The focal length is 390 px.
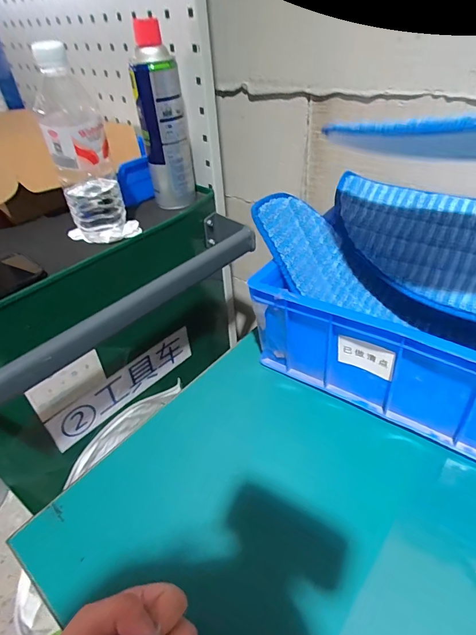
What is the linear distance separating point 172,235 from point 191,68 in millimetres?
234

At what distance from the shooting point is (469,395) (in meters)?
0.353

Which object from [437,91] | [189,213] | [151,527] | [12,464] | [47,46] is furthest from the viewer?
[12,464]

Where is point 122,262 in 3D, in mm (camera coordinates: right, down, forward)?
(-162, -77, 545)

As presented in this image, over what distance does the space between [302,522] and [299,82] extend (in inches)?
22.79

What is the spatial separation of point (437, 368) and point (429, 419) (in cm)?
7.2

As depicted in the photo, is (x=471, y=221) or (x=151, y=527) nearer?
(x=151, y=527)

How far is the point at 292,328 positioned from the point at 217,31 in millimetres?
503

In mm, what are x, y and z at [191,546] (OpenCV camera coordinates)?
(-41, 203, 345)

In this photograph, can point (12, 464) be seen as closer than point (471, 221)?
No

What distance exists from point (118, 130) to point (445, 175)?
21.78 inches

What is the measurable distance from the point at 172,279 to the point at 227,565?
335 millimetres

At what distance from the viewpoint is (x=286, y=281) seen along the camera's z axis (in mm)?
454

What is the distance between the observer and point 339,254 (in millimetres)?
517

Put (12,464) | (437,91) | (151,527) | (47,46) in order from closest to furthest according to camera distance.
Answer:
(151,527) < (47,46) < (437,91) < (12,464)

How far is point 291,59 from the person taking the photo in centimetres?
57.1

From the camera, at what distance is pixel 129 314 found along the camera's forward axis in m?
0.489

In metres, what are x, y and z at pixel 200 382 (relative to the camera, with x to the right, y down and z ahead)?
(-0.047, 0.081, 0.484)

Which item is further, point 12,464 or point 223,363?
point 12,464

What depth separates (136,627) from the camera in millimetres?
241

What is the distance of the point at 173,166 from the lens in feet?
1.869

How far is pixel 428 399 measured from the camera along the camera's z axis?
0.385 m

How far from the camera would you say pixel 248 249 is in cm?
61.6
